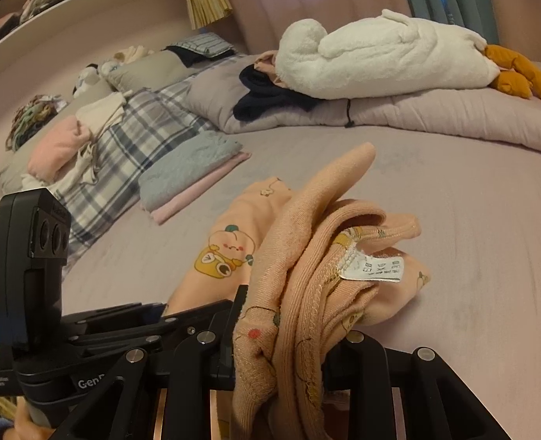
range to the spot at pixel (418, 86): 355 millimetres.
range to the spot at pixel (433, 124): 356 millimetres.
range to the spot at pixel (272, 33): 1099 millimetres.
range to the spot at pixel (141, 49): 912 millimetres.
